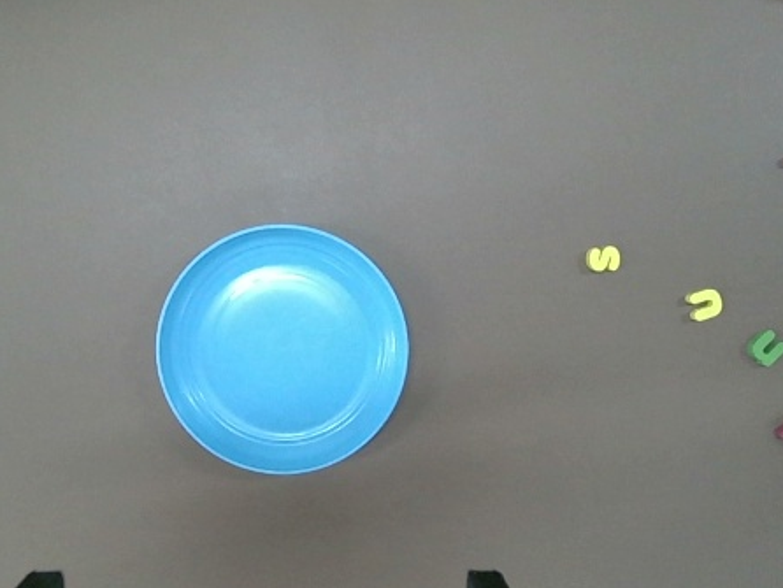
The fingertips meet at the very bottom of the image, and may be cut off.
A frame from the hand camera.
Teleop check — nudging the hand 200 millimetres forward, would it still be short of the blue plate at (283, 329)? True or false?
Answer: true
Is the blue plate on the gripper's line, within 47 millimetres? True or false?
Answer: true
